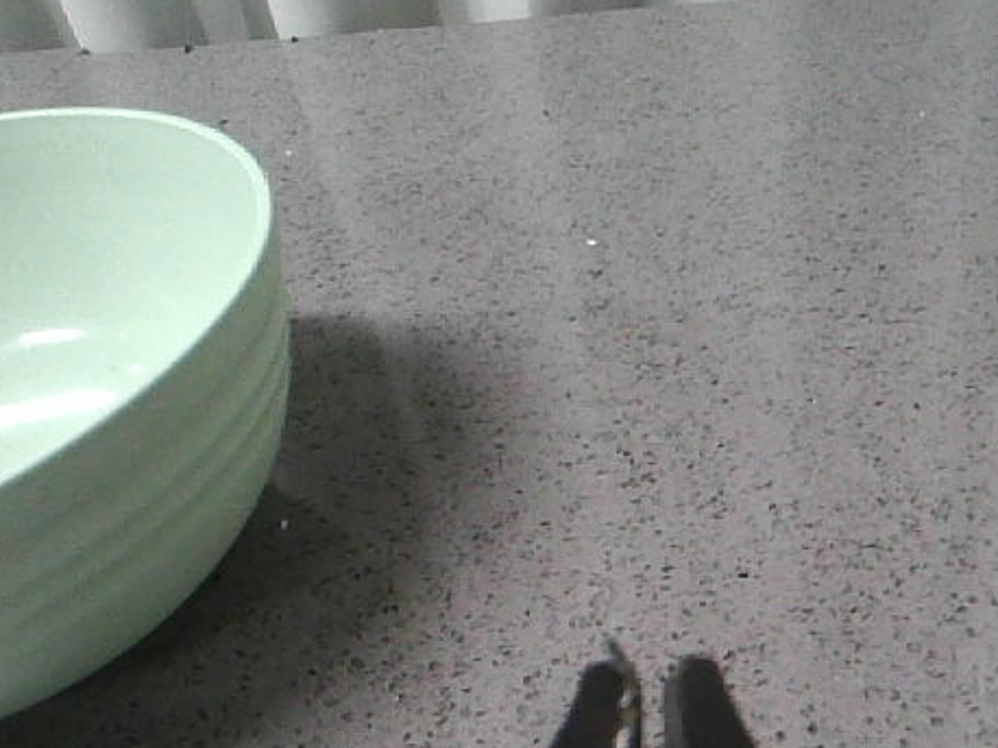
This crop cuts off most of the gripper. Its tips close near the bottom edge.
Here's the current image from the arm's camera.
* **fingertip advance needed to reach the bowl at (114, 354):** 23.2 centimeters.
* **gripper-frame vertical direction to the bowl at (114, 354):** Down.
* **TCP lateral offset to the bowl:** Left by 16.3 centimeters.
